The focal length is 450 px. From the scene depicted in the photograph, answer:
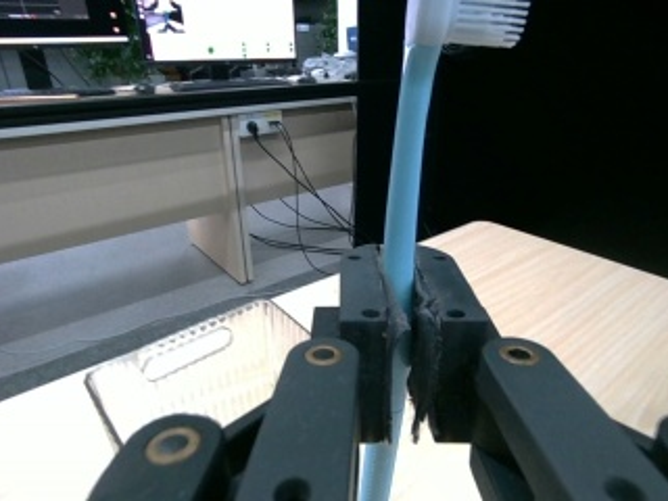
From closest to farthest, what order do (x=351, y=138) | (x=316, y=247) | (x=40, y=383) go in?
(x=40, y=383), (x=351, y=138), (x=316, y=247)

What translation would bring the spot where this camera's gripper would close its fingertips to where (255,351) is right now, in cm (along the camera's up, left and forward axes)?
(-5.8, 6.6, 18.4)

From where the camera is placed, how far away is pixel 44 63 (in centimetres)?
168.4

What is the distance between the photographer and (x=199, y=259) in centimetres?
216.3

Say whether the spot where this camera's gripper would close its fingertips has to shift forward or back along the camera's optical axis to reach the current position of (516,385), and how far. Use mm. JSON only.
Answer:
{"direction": "back", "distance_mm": 50}

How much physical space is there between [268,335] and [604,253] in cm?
108.4

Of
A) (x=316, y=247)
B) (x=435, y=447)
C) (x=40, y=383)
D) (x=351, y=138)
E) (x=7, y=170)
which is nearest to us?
(x=435, y=447)

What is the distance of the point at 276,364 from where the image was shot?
0.30 m

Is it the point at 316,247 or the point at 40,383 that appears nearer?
the point at 40,383

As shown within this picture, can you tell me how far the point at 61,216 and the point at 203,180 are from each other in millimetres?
460

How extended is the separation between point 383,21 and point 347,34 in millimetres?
1350

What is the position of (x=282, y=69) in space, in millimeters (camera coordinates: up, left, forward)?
(807, 226, 2035)

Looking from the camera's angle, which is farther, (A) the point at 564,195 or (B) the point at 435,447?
(A) the point at 564,195

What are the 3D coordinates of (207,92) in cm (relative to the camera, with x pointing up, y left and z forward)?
(35.9, 28.7, 104.7)

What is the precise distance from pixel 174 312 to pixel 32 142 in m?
0.74

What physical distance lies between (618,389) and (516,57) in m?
1.06

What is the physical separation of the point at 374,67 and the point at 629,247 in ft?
2.88

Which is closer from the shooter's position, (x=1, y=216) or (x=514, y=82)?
(x=514, y=82)

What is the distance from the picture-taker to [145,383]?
253mm

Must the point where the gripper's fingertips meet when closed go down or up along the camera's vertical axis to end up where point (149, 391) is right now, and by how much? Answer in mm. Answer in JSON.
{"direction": "down", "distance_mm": 71}

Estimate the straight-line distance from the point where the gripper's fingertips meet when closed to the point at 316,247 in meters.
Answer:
2.07

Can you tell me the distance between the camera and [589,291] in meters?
0.51

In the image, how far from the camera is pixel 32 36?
1.62 m

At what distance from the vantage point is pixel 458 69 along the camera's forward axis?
4.437ft

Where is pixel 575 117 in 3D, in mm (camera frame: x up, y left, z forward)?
(327, -594, 1083)

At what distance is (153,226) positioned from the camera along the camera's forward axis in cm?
162.6

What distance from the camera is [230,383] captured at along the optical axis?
291 mm
